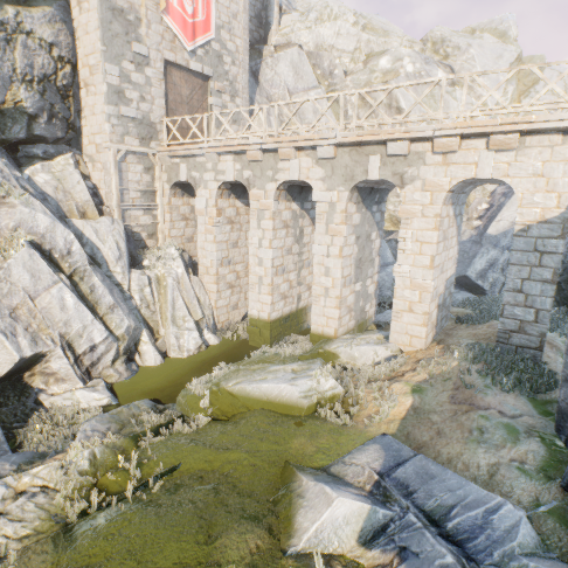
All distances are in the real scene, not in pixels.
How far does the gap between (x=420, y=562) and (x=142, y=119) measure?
17653 millimetres

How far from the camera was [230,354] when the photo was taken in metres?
15.2

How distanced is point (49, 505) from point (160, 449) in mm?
2190

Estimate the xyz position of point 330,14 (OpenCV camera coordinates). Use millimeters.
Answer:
(3481, -20635, 28754)

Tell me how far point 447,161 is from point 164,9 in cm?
1426

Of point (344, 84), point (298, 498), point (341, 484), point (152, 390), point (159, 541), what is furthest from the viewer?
point (344, 84)

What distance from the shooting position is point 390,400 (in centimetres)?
919

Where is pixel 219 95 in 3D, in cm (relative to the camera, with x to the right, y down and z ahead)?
(-349, -1007, 1984)

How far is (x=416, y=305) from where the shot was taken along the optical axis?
1190 centimetres

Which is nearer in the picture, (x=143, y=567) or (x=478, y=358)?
(x=143, y=567)

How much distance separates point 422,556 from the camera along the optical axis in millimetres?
5204

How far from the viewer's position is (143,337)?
47.0 ft

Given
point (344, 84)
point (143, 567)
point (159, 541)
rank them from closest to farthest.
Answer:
point (143, 567), point (159, 541), point (344, 84)

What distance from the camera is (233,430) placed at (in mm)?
8648

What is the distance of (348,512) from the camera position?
5838 millimetres

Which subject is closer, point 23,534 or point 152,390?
point 23,534

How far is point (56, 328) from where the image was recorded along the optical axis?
1157cm

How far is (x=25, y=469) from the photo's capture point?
8.57m

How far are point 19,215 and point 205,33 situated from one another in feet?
42.5

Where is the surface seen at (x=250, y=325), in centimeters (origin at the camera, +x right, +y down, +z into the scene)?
(-145, 177, 1594)

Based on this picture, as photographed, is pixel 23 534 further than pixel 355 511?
Yes

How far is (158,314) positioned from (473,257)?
17.9 metres

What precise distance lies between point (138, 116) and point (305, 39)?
682 inches
